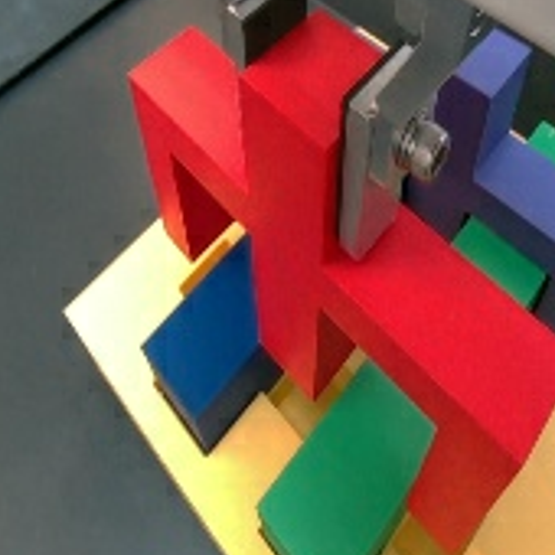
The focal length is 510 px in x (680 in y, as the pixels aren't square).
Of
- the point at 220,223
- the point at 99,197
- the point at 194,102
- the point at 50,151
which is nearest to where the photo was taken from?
the point at 194,102

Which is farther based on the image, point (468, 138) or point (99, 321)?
point (99, 321)

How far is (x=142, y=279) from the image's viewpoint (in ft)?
0.872

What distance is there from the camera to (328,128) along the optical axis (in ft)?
0.414

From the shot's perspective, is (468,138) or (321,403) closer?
(468,138)

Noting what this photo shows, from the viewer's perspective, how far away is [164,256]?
0.889 ft

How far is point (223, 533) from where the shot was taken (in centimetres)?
20.6

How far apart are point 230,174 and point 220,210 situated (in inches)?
2.55

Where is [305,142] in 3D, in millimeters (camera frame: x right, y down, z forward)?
(7, -25, 127)

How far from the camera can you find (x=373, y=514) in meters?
0.178

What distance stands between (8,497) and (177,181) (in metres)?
0.175

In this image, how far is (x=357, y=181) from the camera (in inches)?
5.00

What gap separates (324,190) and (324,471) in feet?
0.293

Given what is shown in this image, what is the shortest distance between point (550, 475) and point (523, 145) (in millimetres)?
107

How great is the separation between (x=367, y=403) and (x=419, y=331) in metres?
0.062

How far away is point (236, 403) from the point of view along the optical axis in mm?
219

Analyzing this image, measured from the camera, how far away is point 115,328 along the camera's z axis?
0.834ft

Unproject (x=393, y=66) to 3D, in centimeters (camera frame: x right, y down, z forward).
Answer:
(2.8, -3.8, 12.2)

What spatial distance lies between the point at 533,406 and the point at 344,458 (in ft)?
0.250

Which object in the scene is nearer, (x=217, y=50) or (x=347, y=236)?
(x=347, y=236)

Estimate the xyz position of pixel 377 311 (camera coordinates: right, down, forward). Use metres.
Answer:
(0.028, 0.007, 0.143)

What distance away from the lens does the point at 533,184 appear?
0.215 meters

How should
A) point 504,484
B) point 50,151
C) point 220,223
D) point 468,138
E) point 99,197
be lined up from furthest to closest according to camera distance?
point 50,151
point 99,197
point 220,223
point 468,138
point 504,484
